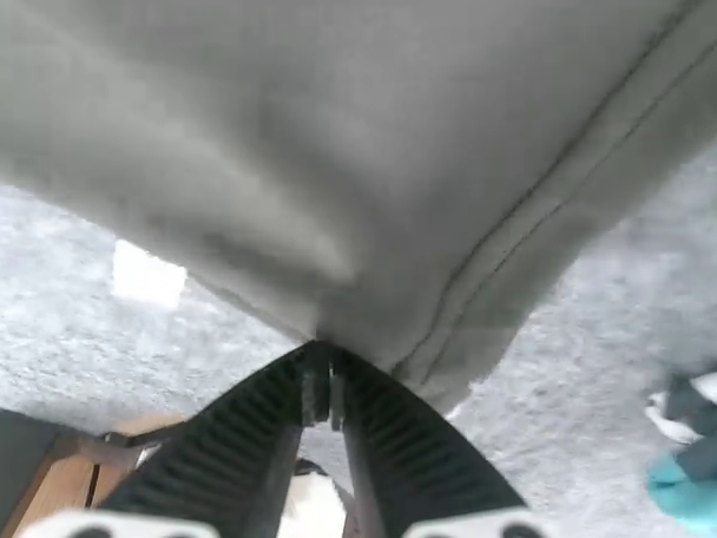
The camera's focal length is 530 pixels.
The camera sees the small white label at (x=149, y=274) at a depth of 6.3 inches.
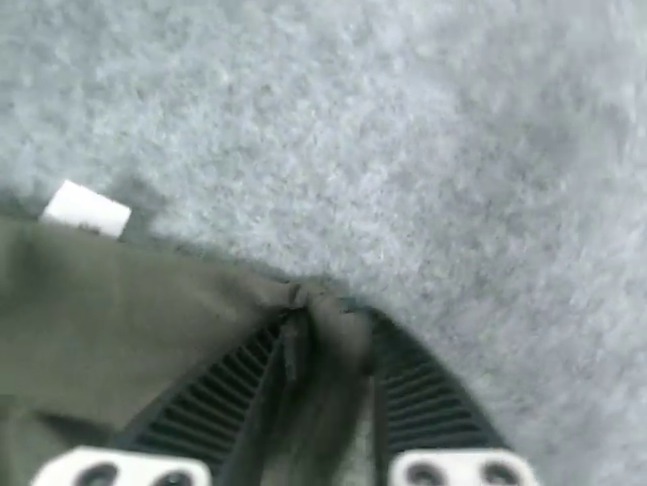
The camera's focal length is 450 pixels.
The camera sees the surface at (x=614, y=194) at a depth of 5.4 inches.
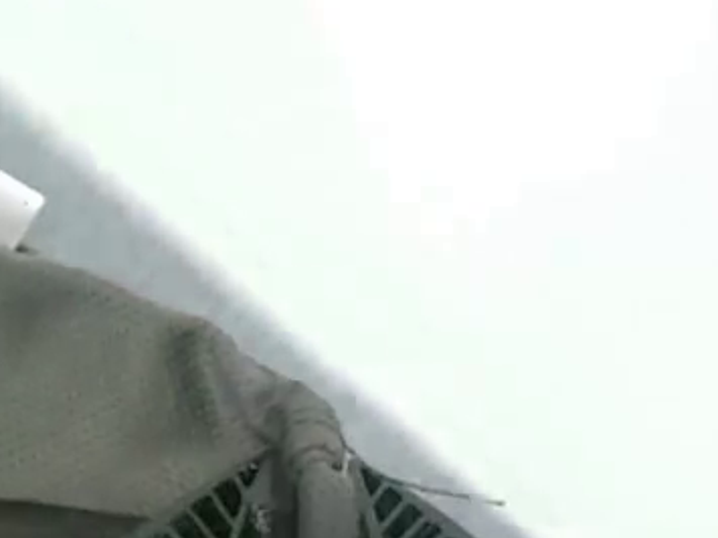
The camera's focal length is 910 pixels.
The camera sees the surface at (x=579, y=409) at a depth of 19.6 inches.
